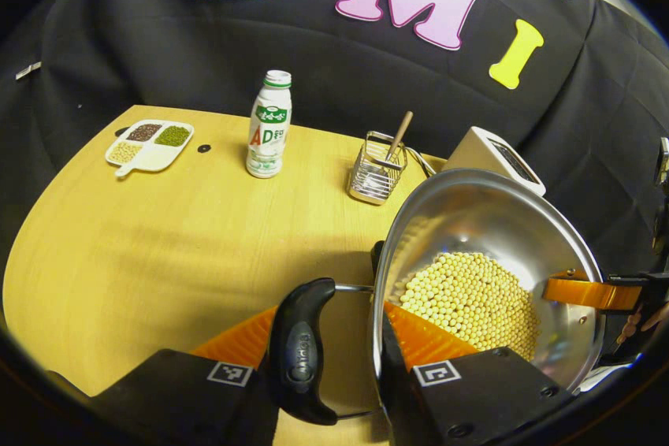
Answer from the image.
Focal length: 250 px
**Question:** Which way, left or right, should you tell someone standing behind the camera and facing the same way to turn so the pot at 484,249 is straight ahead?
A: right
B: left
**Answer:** A: right

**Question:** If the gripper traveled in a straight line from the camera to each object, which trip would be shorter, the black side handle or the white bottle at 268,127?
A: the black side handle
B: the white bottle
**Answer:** A: the black side handle

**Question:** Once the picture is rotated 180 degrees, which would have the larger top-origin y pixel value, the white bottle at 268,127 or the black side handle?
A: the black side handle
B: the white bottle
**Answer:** B: the white bottle

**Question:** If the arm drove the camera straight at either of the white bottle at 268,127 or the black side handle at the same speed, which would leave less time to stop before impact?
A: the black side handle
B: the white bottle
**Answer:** A: the black side handle

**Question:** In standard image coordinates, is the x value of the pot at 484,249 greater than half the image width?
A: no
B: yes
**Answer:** B: yes

